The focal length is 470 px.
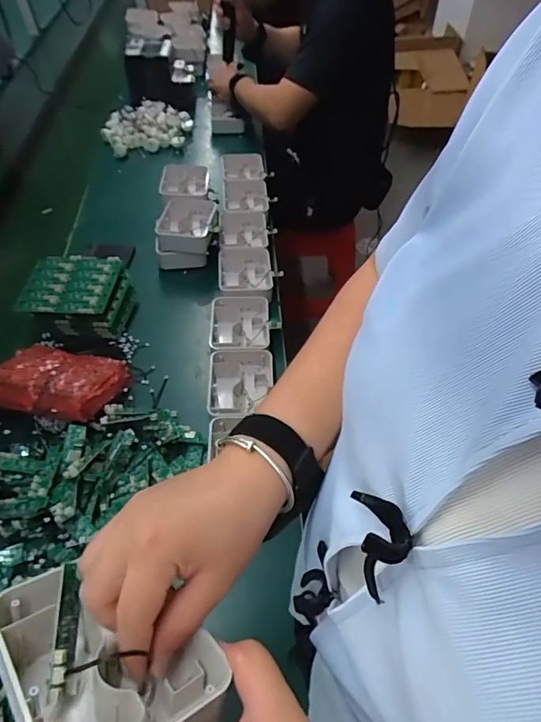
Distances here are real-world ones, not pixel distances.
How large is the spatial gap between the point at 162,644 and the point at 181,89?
1.461 m

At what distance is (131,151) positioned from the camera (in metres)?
1.207

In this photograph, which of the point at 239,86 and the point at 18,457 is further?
the point at 239,86

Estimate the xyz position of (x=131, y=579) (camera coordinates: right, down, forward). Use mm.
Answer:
(-76, 120, 257)

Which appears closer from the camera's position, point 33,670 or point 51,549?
point 33,670

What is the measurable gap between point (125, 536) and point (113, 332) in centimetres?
58.3

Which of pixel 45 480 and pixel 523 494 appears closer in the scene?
pixel 523 494

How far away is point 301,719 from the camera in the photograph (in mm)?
242

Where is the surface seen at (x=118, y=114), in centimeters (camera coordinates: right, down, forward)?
(-41.6, -67.3, 127.7)

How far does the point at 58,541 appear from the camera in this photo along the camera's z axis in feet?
1.855

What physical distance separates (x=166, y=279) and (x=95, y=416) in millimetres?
345

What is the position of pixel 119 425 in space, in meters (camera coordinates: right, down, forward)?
(-0.214, 0.092, 0.664)

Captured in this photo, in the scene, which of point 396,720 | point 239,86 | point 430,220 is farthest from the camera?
point 239,86

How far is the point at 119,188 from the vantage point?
1208mm

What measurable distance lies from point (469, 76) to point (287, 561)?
273.8 centimetres

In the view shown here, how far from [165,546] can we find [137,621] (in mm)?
44

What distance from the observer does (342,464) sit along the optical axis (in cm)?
26.8

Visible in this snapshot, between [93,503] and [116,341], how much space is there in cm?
30.7

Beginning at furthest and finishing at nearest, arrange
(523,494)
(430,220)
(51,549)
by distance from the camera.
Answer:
(51,549)
(430,220)
(523,494)

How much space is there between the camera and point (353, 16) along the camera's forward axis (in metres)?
1.012

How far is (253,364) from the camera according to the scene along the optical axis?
76.4 cm

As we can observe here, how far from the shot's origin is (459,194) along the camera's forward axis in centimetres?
23.5

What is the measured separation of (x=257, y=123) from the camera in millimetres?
1267
